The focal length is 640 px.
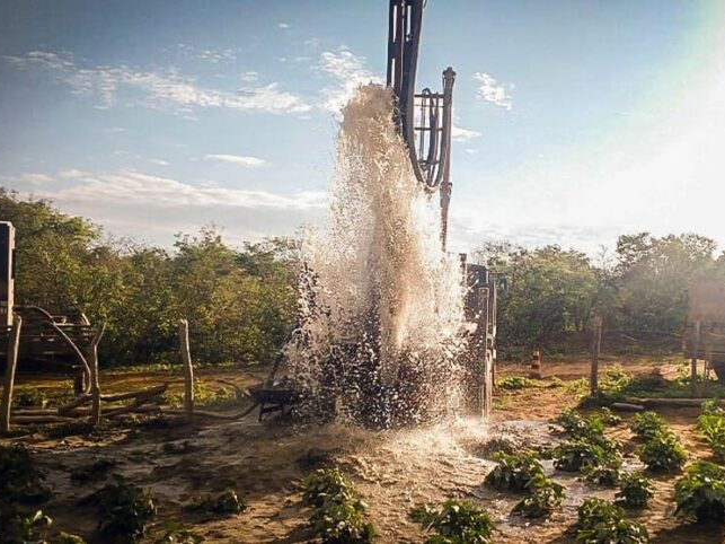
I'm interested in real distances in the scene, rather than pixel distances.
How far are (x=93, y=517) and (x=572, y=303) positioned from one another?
25.7 metres

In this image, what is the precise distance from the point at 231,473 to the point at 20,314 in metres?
10.1

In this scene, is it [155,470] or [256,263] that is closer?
[155,470]

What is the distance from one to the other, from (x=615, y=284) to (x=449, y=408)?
858 inches

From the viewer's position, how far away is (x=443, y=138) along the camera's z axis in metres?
13.3

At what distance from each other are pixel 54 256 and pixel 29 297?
150 centimetres

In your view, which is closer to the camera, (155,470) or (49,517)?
(49,517)

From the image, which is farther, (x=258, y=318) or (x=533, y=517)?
(x=258, y=318)

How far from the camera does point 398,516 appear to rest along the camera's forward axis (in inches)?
286

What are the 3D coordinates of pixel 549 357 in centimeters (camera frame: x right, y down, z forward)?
(763, 347, 2616)

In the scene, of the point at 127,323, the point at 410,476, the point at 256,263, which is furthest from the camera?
the point at 256,263

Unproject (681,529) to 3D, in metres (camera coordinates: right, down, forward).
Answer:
(3.41, 2.76, 6.87)

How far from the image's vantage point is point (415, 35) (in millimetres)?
11068

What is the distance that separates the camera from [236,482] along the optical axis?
330 inches

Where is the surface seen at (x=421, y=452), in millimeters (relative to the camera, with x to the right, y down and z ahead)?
(891, 2731, 9732)

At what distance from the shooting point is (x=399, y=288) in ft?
37.2

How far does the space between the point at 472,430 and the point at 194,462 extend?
485cm

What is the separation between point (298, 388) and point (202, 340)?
12141mm

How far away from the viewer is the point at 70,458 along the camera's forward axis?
31.5 feet

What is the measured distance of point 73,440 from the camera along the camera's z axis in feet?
35.2

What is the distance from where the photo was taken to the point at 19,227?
26.8m

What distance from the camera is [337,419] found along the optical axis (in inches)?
422

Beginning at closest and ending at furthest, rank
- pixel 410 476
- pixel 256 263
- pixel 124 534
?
pixel 124 534
pixel 410 476
pixel 256 263
